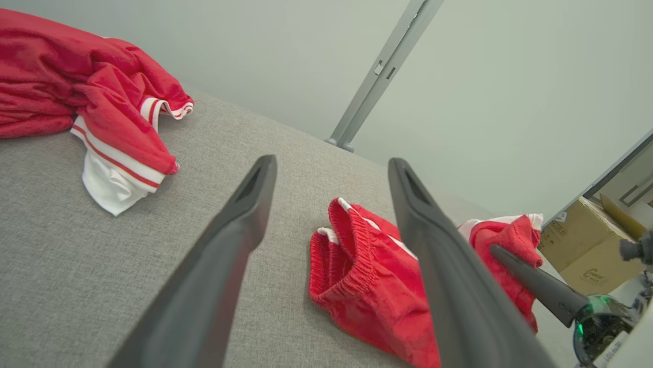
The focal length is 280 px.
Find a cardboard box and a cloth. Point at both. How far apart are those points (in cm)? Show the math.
Cardboard box: at (580, 240), depth ≈ 100.1 cm
Cloth: at (43, 72), depth ≈ 20.3 cm
Offset across the image ≈ 123.5 cm
Depth offset = 100.1 - 20.3 = 79.8 cm
Distance = √(offset across the image² + depth offset²) = √(123.5² + 79.8²) = 147.0 cm
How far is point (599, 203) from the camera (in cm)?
116.6
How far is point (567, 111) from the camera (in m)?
0.821
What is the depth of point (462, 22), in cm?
66.5
